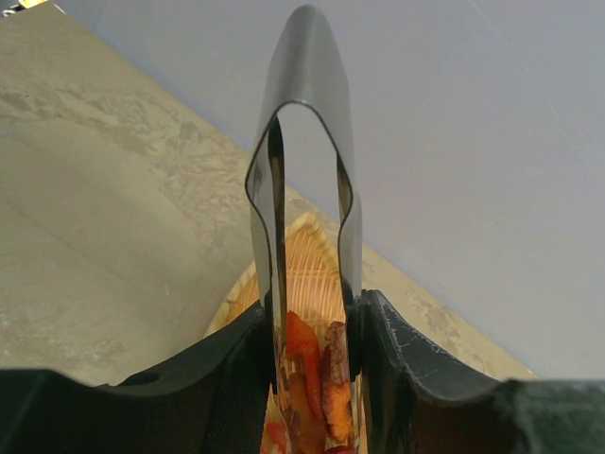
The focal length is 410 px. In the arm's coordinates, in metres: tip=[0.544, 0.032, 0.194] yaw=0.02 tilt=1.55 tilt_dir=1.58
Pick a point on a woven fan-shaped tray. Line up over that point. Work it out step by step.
Woven fan-shaped tray: pixel (313, 260)
Going straight down, the gripper lands at: (155, 409)
Gap right in the picture ≈ 0.076 m
Gap up in the picture ≈ 0.121 m
Picture right, in the arm's axes = (cos(yaw), sin(yaw)) = (cos(0.02), sin(0.02)) = (1.000, 0.020)
Picture up, in the arm's axes = (-sin(yaw), cos(yaw)) = (-0.020, 1.000)
Move = gap right × picture right + gap up × picture up = 0.076 × (1.000, 0.020) + 0.121 × (-0.020, 1.000) = (0.074, 0.123) m
New position = tip + move = (0.544, 0.032) + (0.074, 0.123) = (0.618, 0.155) m
Distance to move = √(0.074² + 0.123²) = 0.144 m
Lined up already (within 0.02 m)? 0.144 ≥ 0.02, so no
